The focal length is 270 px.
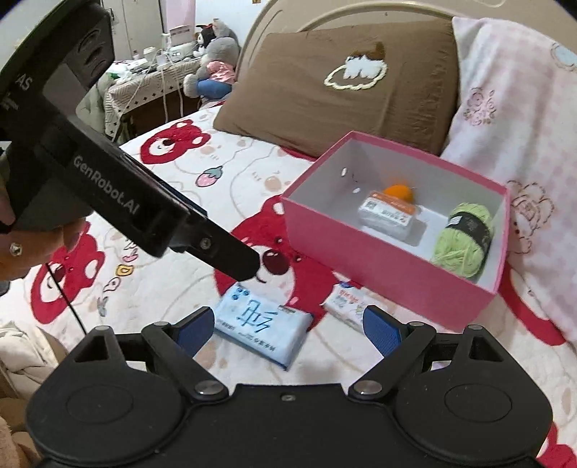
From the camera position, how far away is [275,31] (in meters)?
0.687

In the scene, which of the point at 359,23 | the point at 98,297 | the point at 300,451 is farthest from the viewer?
the point at 359,23

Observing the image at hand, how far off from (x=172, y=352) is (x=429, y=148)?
492mm

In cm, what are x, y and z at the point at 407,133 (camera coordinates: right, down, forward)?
(20.9, -20.3, 40.8)

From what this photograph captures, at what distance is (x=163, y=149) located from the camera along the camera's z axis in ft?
2.264

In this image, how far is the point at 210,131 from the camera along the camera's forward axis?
2.414ft

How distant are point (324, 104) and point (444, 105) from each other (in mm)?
245

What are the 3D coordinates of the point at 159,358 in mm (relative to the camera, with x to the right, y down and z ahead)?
(-38, 33, 69)

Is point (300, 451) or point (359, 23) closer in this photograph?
point (300, 451)

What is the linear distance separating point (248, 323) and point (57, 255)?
49.9cm

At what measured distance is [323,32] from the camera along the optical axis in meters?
0.524

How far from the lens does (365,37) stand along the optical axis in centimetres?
41.8

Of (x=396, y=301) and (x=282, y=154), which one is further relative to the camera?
(x=282, y=154)

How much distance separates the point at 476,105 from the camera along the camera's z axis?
0.306 meters

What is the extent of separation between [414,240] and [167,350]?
40.3 cm

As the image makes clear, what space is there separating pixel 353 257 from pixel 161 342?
283 mm

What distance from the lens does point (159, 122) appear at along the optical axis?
3.776 feet

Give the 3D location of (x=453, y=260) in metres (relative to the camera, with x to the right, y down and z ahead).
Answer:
(0.218, 0.015, 0.308)

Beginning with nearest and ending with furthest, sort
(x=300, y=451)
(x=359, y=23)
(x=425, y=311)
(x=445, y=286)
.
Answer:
1. (x=300, y=451)
2. (x=445, y=286)
3. (x=425, y=311)
4. (x=359, y=23)

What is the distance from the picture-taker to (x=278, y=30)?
67.7cm

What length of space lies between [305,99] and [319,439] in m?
0.613

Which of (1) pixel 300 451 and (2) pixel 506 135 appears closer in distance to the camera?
(1) pixel 300 451

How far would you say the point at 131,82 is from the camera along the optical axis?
947mm
